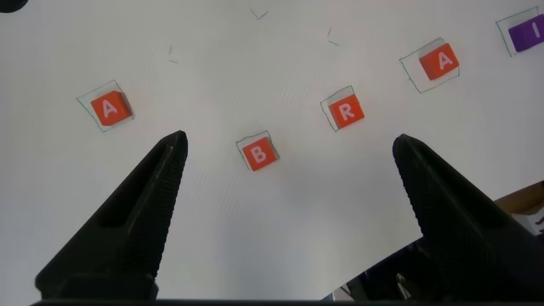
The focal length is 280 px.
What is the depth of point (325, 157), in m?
0.325
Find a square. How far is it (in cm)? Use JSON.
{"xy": [121, 114], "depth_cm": 30.3}
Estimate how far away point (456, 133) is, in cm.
32.7
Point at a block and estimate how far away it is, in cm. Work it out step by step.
Position in the image: (439, 62)
Endpoints: (432, 50), (445, 73)
Span in the image = √((445 - 432)² + (73 - 50)²) = 26 px
Real span ≈ 3.0 cm
Distance from the camera = focal length · real span / span in the image = 280 · 3.0 / 26 = 32.3 cm
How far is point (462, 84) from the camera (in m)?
0.324
